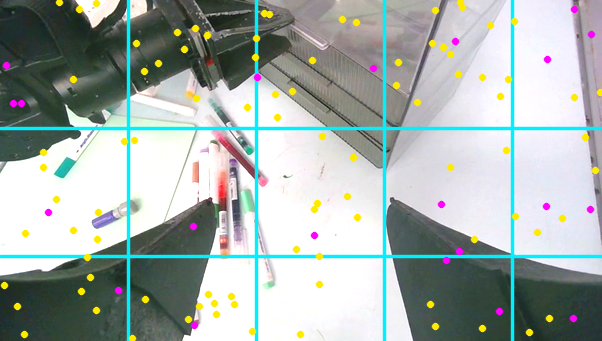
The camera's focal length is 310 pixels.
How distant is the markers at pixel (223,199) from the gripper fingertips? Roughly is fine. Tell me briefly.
My estimate: 263 millimeters.
